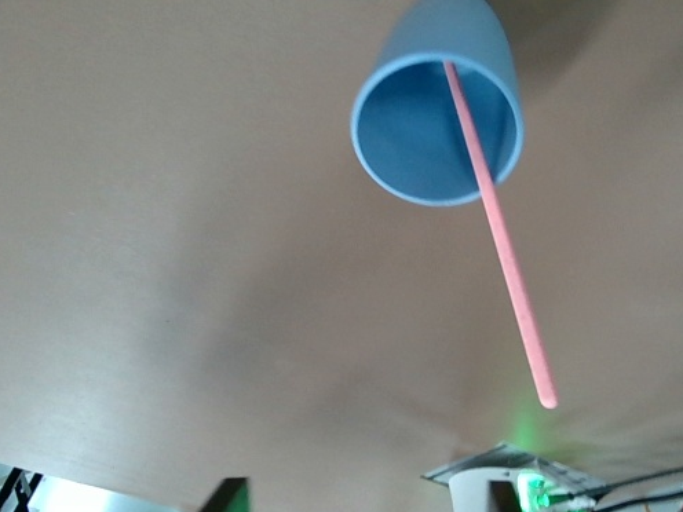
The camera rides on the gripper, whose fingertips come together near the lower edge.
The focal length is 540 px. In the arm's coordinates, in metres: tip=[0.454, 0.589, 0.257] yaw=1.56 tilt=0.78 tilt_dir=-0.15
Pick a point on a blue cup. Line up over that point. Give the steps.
Blue cup: at (409, 142)
Going straight down, the gripper lands at: (431, 131)
Error right in the image ≈ -0.011 m
Error up in the image ≈ -0.001 m
Image right, in the arm's axes = (cos(yaw), sin(yaw)) = (cos(1.56), sin(1.56)) = (0.011, 1.000)
Image up, in the arm's axes = (-sin(yaw), cos(yaw)) = (-1.000, 0.011)
Move = error right · image right + error up · image up = -0.011 · (0.011, 1.000) + (-0.001) · (-1.000, 0.011) = (0.001, -0.011) m
New position = tip + move = (0.454, 0.589) + (0.001, -0.011) = (0.455, 0.578) m
Length of the move = √(0.001² + (-0.011)²) = 0.011 m
Lined up before moving (within 0.02 m)? 0.011 < 0.02, so yes
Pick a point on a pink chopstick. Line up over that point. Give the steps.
Pink chopstick: at (537, 361)
Going straight down, the gripper lands at: (431, 131)
Error right in the image ≈ 0.053 m
Error up in the image ≈ -0.003 m
Image right, in the arm's axes = (cos(yaw), sin(yaw)) = (cos(1.56), sin(1.56)) = (0.011, 1.000)
Image up, in the arm's axes = (-sin(yaw), cos(yaw)) = (-1.000, 0.011)
Move = error right · image right + error up · image up = 0.053 · (0.011, 1.000) + (-0.003) · (-1.000, 0.011) = (0.004, 0.053) m
New position = tip + move = (0.454, 0.589) + (0.004, 0.053) = (0.458, 0.642) m
Length of the move = √(0.004² + 0.053²) = 0.053 m
Lined up before moving (within 0.02 m)? 0.053 ≥ 0.02, so no
